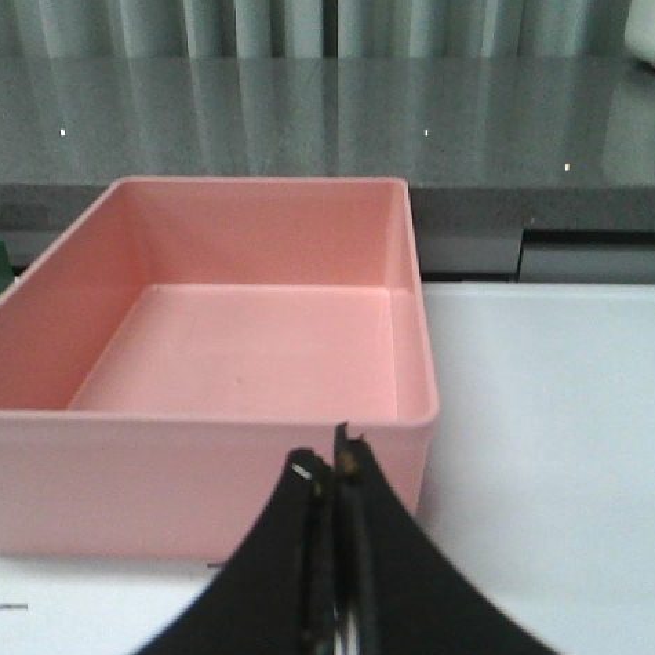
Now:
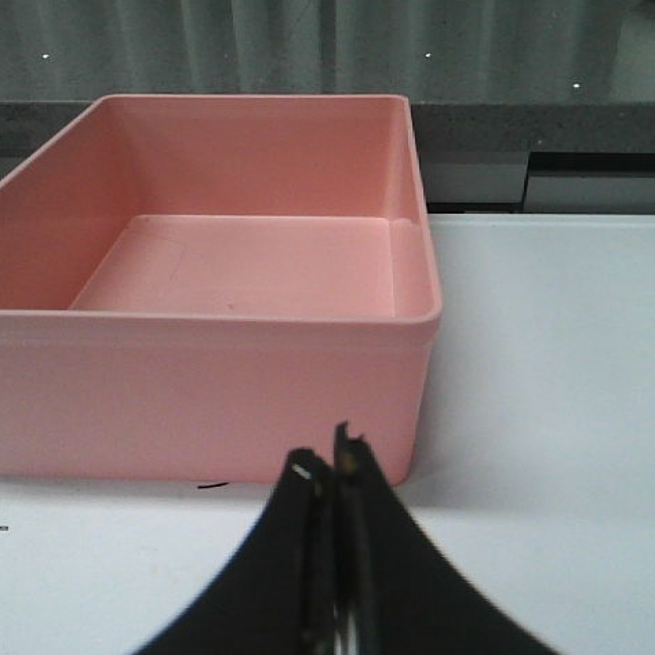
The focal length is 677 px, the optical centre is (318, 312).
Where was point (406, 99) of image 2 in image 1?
[405, 183]
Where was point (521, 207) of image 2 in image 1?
[517, 276]
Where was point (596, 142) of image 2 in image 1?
[586, 220]
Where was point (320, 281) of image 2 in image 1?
[324, 355]
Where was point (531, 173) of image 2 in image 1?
[525, 245]
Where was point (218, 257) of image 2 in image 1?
[226, 330]
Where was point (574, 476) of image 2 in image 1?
[568, 555]
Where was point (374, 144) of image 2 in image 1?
[375, 222]
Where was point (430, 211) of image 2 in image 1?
[428, 282]
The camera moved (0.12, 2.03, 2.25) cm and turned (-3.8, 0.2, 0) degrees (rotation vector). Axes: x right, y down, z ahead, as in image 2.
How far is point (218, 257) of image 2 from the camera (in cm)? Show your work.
Match in image 1: (226, 330)
Lens distortion: small
With the camera's turn undone = (226, 330) rotated by (3.8, -0.2, 0) degrees = (224, 285)
Parallax in y = 285 - 257 = 28 px
Pixels from centre = 285 - 312 = -27 px
Depth = (focal length · move down - pixels from centre · move ahead) / parallax = (677 · 2.03 - (-27) · 2.25) / 28 = (1374.31 - (-60.75)) / 28 = 1435.06 / 28 = 51.3 cm
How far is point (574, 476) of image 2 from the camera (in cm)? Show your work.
Match in image 1: (568, 555)
Lens distortion: small
With the camera's turn undone = (568, 555) rotated by (3.8, -0.2, 0) degrees = (560, 505)
Parallax in y = 505 - 476 = 29 px
Pixels from centre = 505 - 312 = 193 px
Depth = (focal length · move down - pixels from centre · move ahead) / parallax = (677 · 2.03 - 193 · 2.25) / 29 = (1374.31 - 434.25) / 29 = 940.06 / 29 = 32.4 cm
